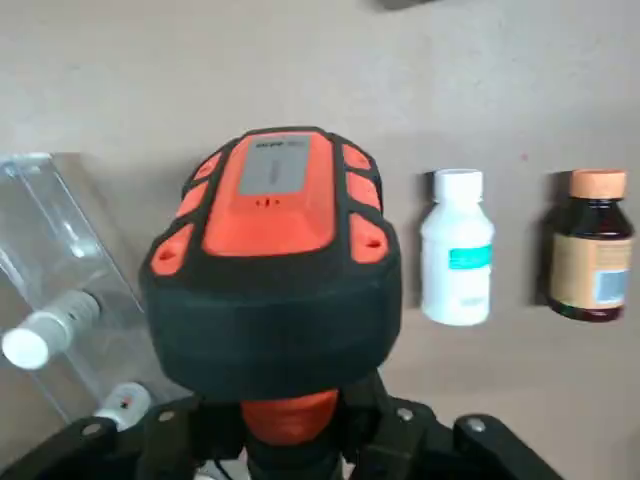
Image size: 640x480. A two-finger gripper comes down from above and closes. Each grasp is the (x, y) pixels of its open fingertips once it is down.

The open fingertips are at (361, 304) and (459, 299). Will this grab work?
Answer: No

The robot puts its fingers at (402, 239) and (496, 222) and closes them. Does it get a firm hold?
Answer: Yes

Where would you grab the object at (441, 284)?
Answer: [[401, 273], [492, 213]]

